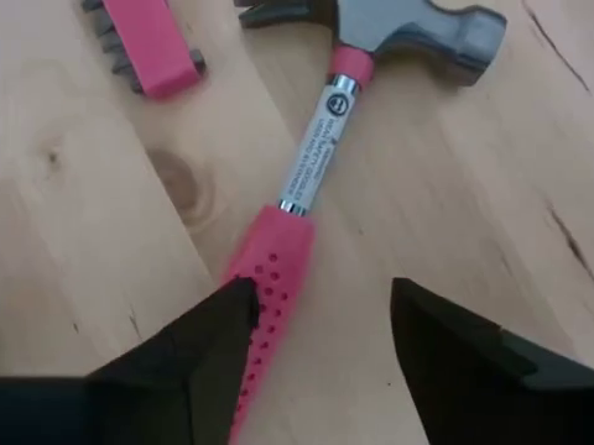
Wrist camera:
L/R of the hammer at (x=379, y=26) w.r.t. gripper:
right
L/R of the pink handle at (x=271, y=258) w.r.t. gripper:
left
approach-axis distance from the fingertips to the hammer at (x=379, y=26) (centimetres):
1.2
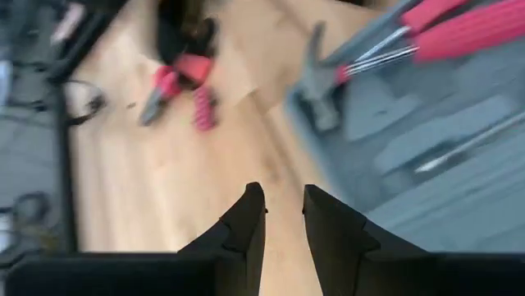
L/R of the screwdriver at (x=418, y=17) w.r.t. gripper:
right
approach-axis distance from the fingertips to the screwdriver at (x=418, y=17) (centimetres):
10.9
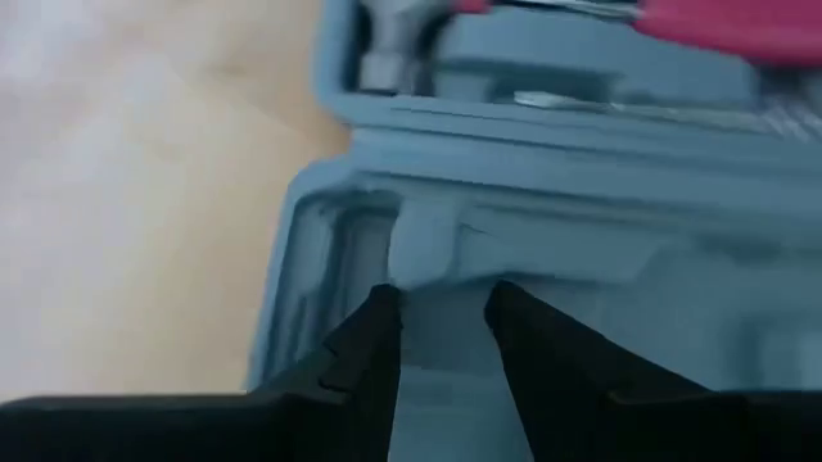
L/R of the screwdriver at (x=766, y=31) w.r.t. gripper:
right
approach-axis distance from the fingertips to the screwdriver at (x=766, y=31) (centimetres):
3.2
